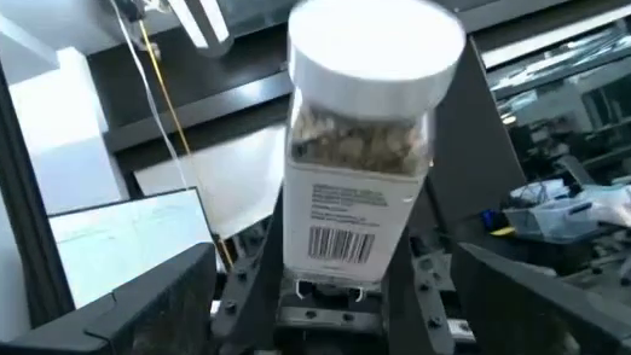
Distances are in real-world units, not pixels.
Prompt: Now find how far the spot at pixel (84, 88) is from the spot at pixel (282, 75). No need to be exact.
Response: roughly 5 ft

Prompt: Now find how far the spot at pixel (510, 52) is from the spot at pixel (137, 98). No need to be exact.
Response: roughly 10 ft

Prompt: Now find how far the spot at pixel (108, 140) is from the spot at pixel (271, 86). No need to be exact.
Response: roughly 5 ft

Prompt: Is the distance from the camera to the spot at pixel (84, 88) greater than the distance to the spot at pixel (526, 134)?
Response: no

Prompt: how far away is the spot at pixel (137, 98) from the camera in this shot
No need to be exact.
Response: roughly 10 ft

Prompt: 7.9 ft: is the spot at pixel (271, 86) farther than that from the camera?
Response: yes

Prompt: Checking: how far is the spot at pixel (510, 52) from my camera right now? No need to be exact.
Response: roughly 11 ft

Prompt: How far into the scene is the spot at pixel (108, 140), counting from the camera? No need to be exact.
Response: roughly 10 ft

